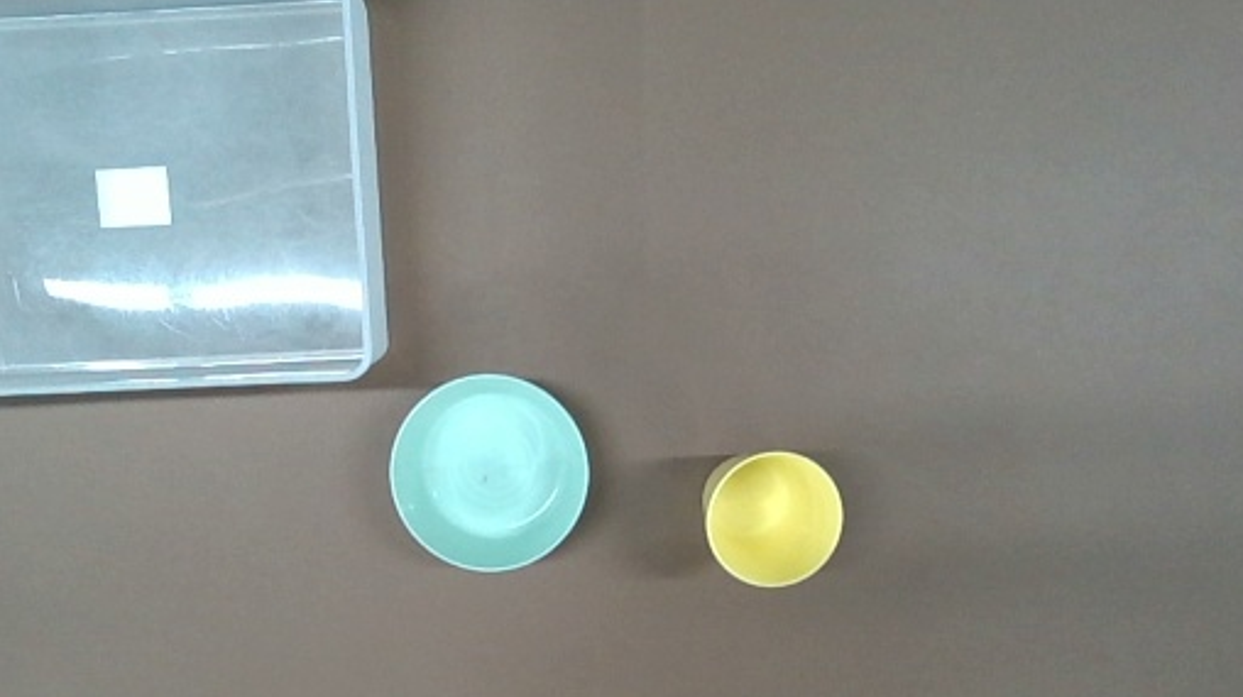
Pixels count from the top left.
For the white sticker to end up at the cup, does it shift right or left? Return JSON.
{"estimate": "right"}

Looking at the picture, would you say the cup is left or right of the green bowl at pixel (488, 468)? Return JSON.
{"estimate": "right"}

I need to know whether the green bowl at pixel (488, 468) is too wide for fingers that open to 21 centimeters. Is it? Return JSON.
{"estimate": false}

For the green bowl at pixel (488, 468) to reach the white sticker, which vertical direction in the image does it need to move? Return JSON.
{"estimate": "up"}

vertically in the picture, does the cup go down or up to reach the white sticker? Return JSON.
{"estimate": "up"}

